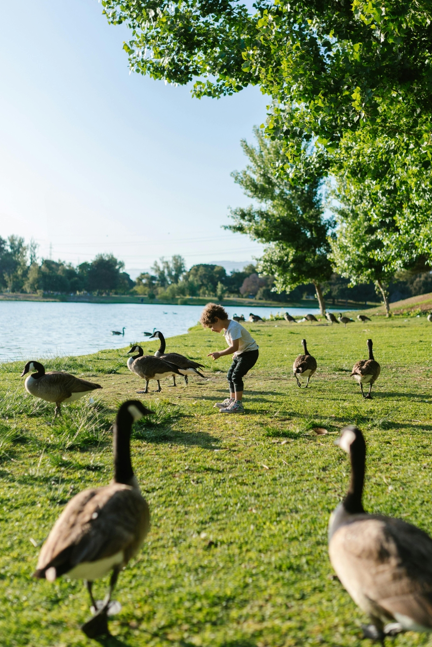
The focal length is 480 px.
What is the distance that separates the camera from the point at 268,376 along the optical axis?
48.2 ft

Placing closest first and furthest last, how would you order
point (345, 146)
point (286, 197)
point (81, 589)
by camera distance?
point (81, 589) < point (345, 146) < point (286, 197)

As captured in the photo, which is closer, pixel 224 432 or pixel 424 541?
pixel 424 541

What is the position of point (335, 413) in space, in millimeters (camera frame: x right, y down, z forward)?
(2369, 1790, 9457)

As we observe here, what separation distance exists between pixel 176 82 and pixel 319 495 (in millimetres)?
10597

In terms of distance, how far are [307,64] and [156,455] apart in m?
8.18

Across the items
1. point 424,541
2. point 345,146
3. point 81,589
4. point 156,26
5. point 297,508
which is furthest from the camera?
point 345,146

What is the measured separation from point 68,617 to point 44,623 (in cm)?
17

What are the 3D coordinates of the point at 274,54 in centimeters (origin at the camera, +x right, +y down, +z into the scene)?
(128, -580, 1036)

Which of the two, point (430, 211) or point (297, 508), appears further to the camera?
point (430, 211)

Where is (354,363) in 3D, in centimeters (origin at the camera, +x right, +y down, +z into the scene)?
(478, 137, 1649)

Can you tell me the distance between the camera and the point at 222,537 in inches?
182

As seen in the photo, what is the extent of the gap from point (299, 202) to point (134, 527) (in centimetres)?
4426

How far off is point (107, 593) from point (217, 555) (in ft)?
3.23

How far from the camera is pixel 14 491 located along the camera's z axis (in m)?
5.88

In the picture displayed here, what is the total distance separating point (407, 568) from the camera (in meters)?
2.80

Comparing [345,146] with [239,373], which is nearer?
[239,373]

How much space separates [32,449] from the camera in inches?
297

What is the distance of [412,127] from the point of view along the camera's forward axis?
448 inches

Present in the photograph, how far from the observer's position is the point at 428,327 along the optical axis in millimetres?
29181

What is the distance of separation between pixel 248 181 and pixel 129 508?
148 feet

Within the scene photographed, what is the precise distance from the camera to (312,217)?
4533 cm

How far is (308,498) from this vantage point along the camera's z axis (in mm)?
5491
